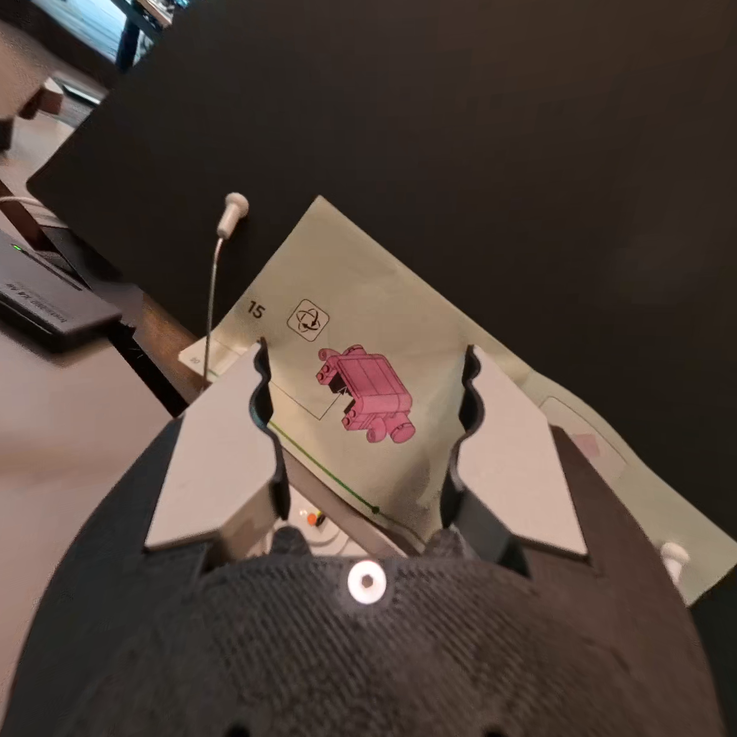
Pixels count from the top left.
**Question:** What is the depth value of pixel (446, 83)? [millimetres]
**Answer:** 142 millimeters.

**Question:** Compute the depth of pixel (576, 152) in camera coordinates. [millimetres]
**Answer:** 141 millimeters.

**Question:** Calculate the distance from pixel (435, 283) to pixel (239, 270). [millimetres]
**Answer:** 92 millimeters.

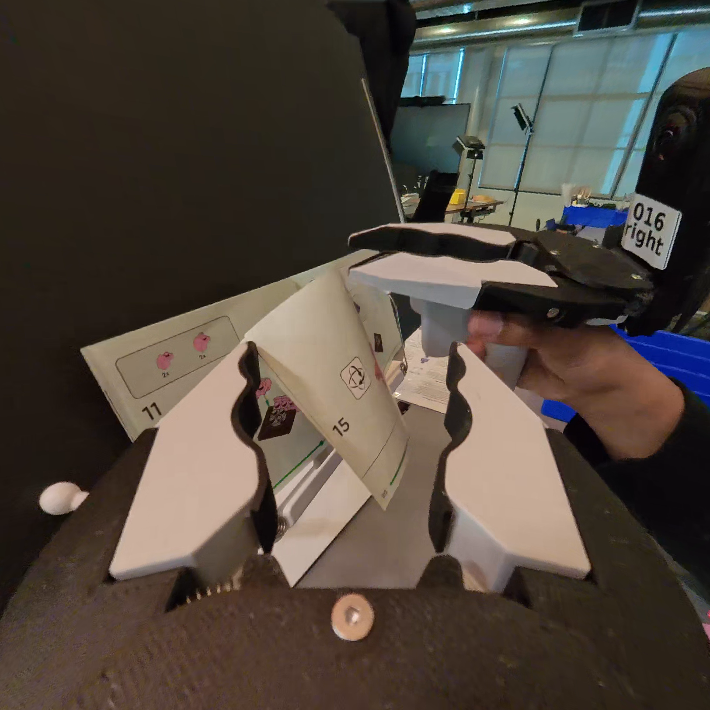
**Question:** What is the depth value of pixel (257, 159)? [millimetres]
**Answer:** 217 millimeters.

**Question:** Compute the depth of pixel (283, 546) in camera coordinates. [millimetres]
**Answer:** 304 millimeters.

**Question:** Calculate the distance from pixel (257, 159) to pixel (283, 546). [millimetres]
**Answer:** 299 millimeters.

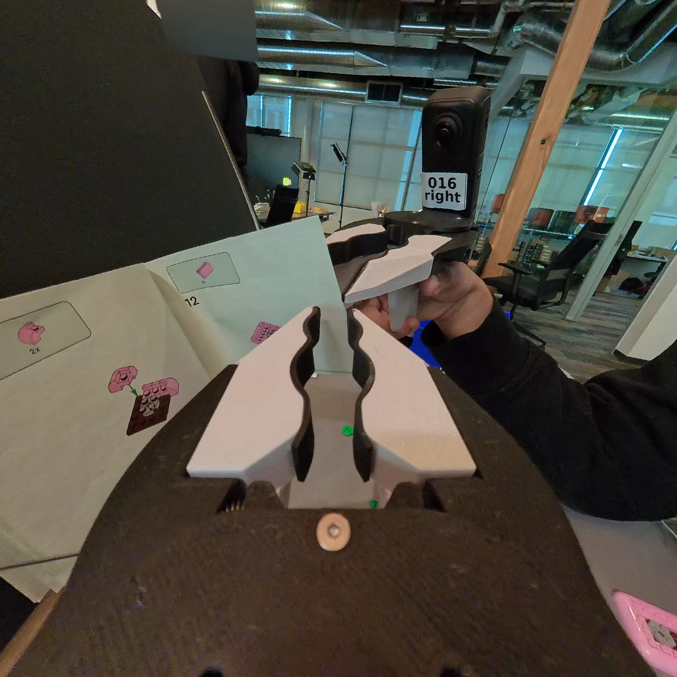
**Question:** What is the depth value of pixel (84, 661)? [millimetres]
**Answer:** 37 millimeters.

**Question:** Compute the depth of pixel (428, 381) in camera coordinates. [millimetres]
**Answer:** 89 millimeters.

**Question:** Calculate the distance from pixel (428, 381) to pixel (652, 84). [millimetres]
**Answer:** 5008 millimeters.

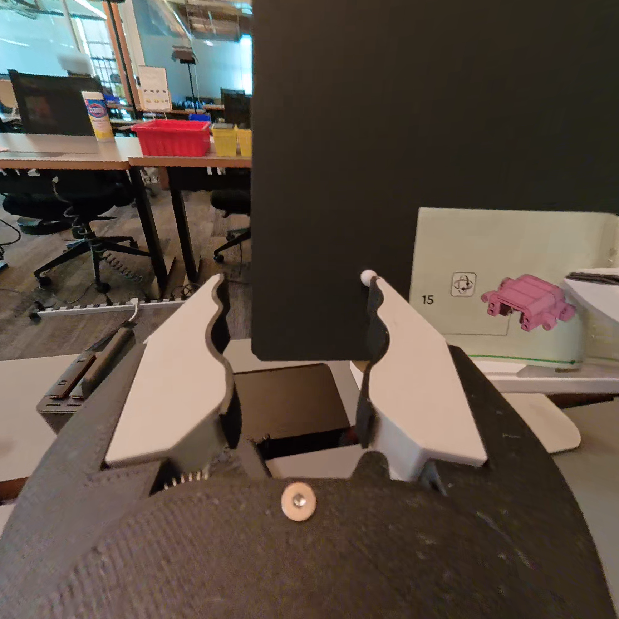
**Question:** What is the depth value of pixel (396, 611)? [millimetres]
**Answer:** 40 millimeters.

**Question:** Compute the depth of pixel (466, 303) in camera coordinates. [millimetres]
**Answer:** 194 millimeters.

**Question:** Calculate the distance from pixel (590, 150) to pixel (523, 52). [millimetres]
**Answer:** 69 millimeters.

